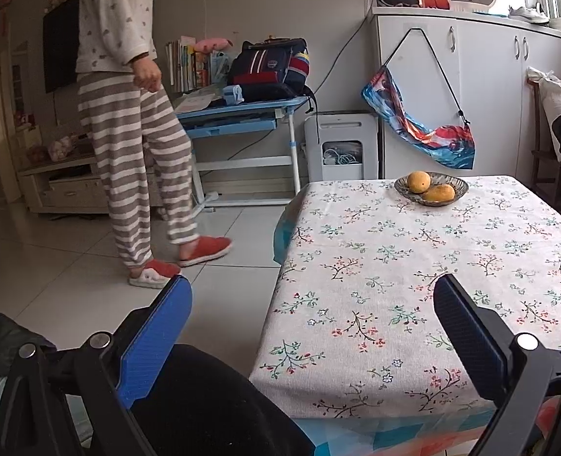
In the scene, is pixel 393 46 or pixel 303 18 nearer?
pixel 393 46

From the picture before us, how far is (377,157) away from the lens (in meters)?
1.375

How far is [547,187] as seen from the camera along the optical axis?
3.712 feet

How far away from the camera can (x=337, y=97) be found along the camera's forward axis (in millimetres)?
1481

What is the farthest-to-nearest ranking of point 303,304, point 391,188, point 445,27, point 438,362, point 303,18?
1. point 303,18
2. point 445,27
3. point 391,188
4. point 303,304
5. point 438,362

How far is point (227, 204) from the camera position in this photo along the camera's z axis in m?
1.708

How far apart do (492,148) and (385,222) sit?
123.3 cm

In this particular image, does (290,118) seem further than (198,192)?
No

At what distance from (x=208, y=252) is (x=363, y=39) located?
130.1cm

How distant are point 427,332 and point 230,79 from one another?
47.98 inches

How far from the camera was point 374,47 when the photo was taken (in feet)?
4.021

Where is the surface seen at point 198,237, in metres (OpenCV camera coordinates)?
(-0.348, 0.044, 1.249)

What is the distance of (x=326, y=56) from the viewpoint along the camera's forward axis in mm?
1388

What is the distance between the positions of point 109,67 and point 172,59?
750mm

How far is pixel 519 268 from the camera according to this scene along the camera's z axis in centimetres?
29.8

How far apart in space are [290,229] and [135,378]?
0.676 meters

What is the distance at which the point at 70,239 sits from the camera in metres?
1.568

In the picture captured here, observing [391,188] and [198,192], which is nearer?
[391,188]

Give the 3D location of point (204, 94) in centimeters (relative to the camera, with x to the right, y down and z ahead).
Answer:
(-37.9, -62.6, 131.5)

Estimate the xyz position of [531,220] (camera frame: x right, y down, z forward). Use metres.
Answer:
(0.426, 0.001, 0.382)

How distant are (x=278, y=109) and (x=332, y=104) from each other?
49.9 cm

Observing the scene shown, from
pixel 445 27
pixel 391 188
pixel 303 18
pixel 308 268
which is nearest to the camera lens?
pixel 308 268

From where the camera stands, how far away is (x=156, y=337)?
0.090 meters
